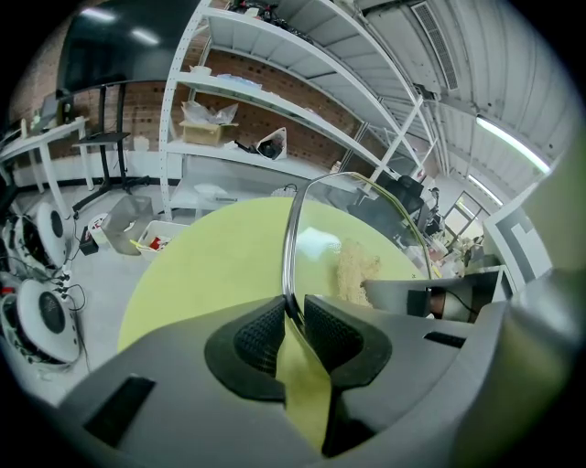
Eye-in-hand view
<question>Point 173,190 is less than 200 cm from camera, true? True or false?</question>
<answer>True.</answer>
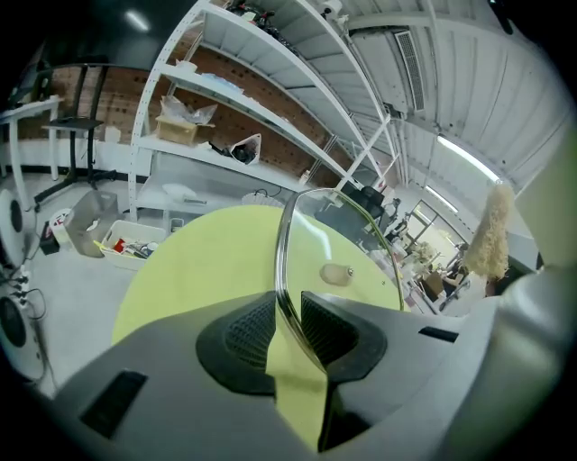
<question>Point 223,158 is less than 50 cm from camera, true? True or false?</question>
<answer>False.</answer>
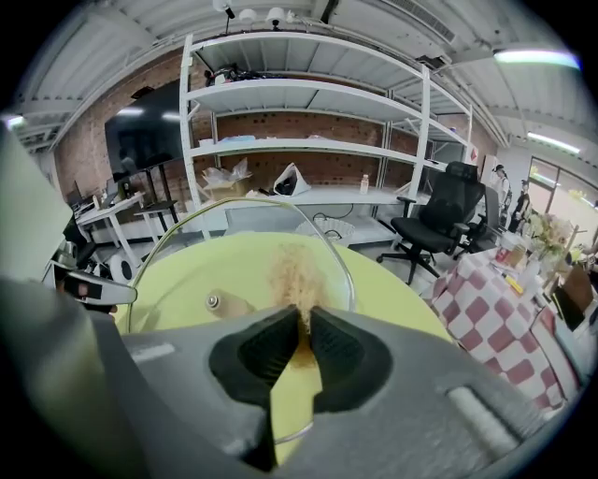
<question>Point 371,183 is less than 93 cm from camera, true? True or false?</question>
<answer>False.</answer>
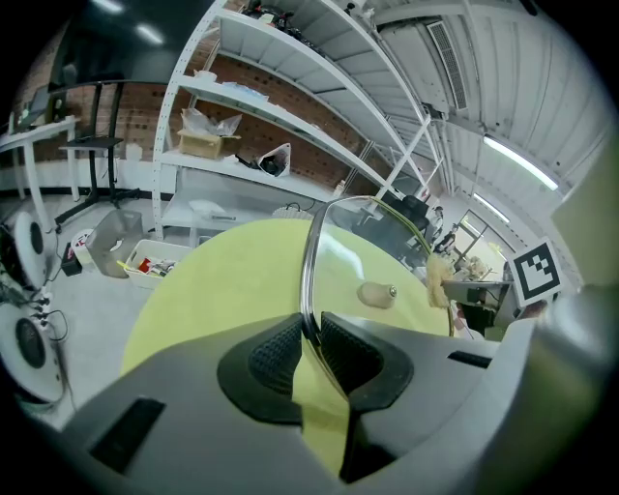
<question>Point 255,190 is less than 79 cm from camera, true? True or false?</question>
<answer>False.</answer>
